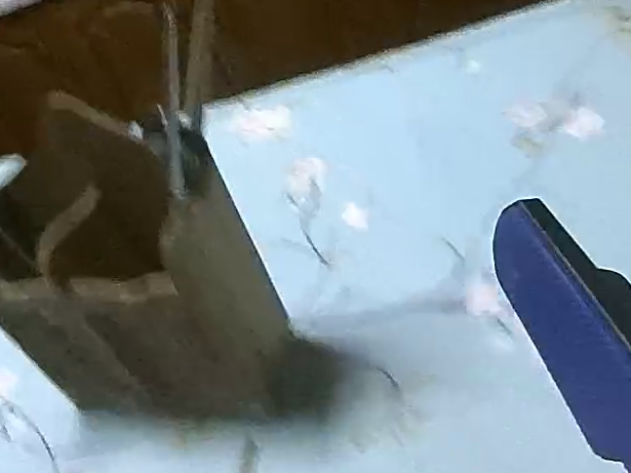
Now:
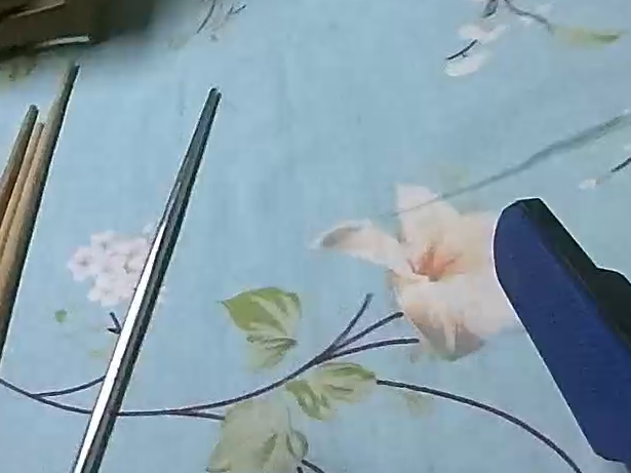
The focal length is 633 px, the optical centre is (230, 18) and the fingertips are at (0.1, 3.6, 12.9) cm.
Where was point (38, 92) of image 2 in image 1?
[214, 464]
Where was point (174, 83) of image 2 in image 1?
out of view
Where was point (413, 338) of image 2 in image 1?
out of view
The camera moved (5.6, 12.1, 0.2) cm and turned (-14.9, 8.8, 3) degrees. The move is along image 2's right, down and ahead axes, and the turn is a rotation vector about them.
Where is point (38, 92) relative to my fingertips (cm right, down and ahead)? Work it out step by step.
In image 1: (214, 464)
Lens distortion: too large to triangulate
Depth ~ 32.1 cm
Right of the camera ~ -10.1 cm
Down from the camera ~ 3.9 cm
From the fingertips = (right, down, depth) - fingertips = (-10.1, 3.9, 32.1) - (0.1, 3.6, 12.9) = (-10.2, 0.3, 19.2) cm
Between the fingers? no
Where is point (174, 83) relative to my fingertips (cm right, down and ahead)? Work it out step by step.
In image 1: out of view, so can't triangulate
Depth ~ 28.7 cm
Right of the camera = (x - centre x) * depth / focal length = (174 - 230) * 28.7 / 633 = -2.5 cm
Down from the camera = (y - centre y) * depth / focal length = (83 - 18) * 28.7 / 633 = 2.9 cm
From the fingertips = (right, down, depth) - fingertips = (-2.5, 2.9, 28.7) - (0.1, 3.6, 12.9) = (-2.6, -0.7, 15.8) cm
Between the fingers? no
